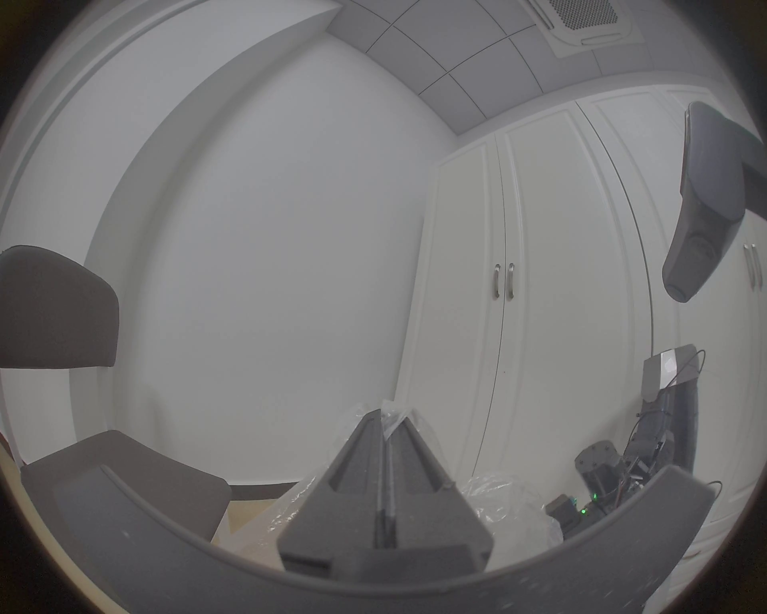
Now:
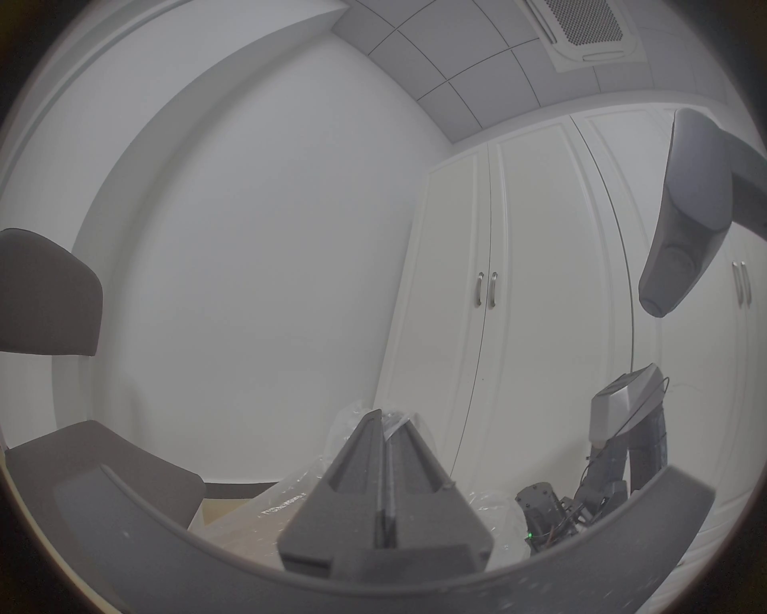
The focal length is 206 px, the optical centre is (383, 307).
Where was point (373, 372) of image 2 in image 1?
[391, 370]
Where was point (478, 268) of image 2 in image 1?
[494, 260]
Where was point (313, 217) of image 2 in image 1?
[324, 218]
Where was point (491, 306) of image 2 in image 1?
[510, 298]
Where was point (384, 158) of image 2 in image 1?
[390, 155]
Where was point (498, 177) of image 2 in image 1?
[508, 167]
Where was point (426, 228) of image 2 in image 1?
[438, 222]
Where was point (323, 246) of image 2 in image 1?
[336, 246]
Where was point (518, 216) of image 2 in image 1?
[532, 205]
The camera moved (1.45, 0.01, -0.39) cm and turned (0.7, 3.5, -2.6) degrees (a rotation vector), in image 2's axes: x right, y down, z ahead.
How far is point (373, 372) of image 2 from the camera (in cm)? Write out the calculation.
In image 1: (391, 370)
Lens distortion: small
Corrected for the turn = (391, 370) rotated by (-0.7, -3.5, 2.6) degrees = (375, 373)
Parallax in x = 375 - 373 = 2 px, too small to triangulate
Depth by eye ~ 106.8 cm
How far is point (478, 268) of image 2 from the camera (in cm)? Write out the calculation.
In image 1: (494, 260)
Lens distortion: too large to triangulate
Depth by eye ~ 63.9 cm
